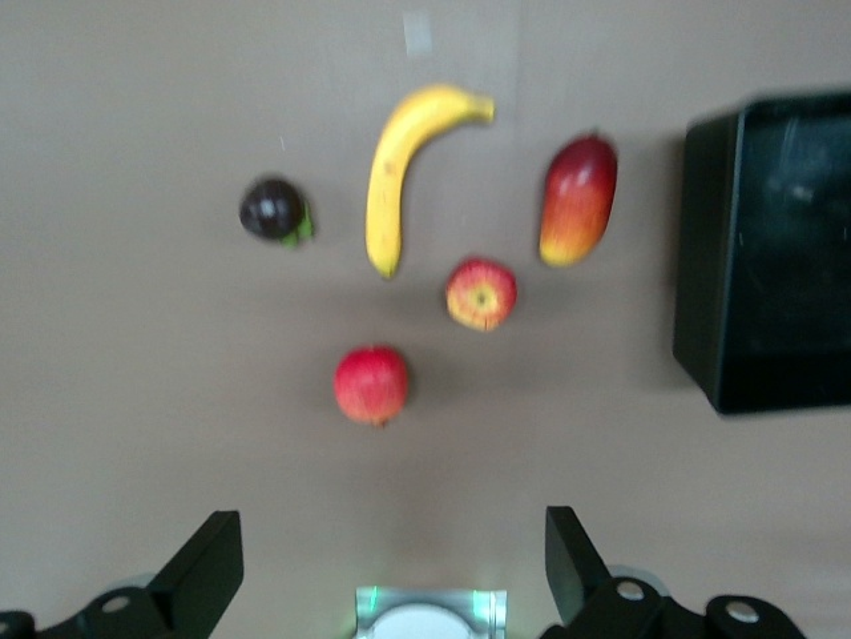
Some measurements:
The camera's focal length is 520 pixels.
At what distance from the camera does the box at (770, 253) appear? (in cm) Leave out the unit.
50.2
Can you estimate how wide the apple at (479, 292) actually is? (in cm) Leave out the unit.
6.5
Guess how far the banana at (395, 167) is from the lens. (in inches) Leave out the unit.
18.5
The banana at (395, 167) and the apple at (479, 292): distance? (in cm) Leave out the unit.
13.8
